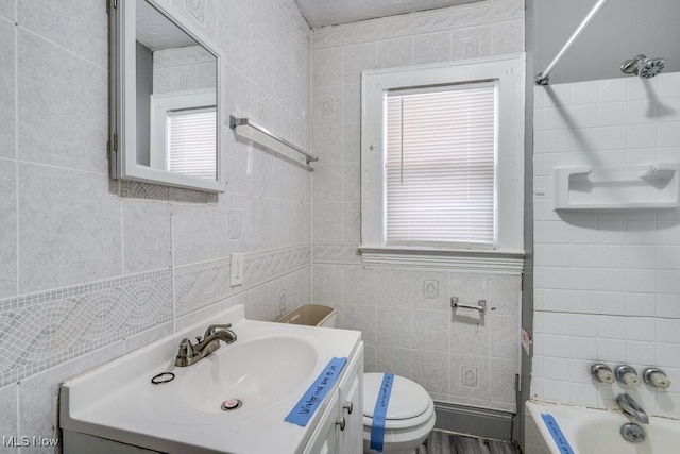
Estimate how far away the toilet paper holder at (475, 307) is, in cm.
167.3
